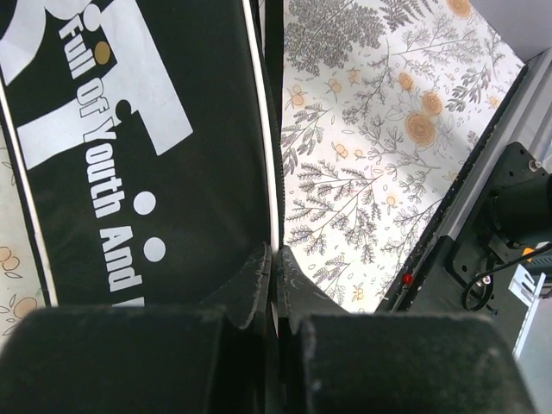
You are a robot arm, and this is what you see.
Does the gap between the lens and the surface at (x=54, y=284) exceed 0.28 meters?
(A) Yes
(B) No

B

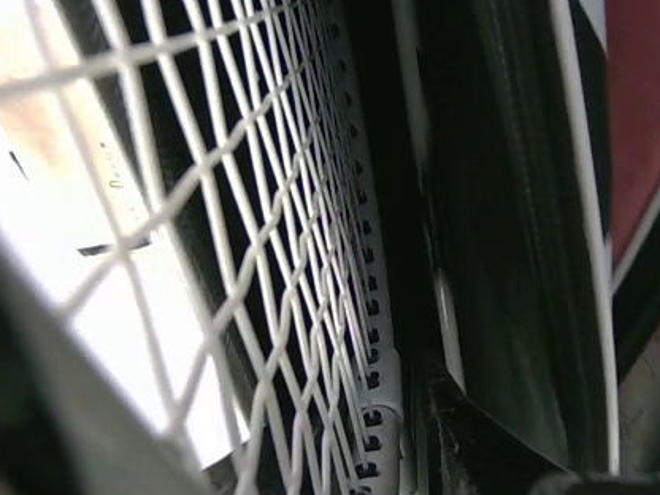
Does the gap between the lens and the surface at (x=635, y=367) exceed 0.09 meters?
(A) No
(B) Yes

B

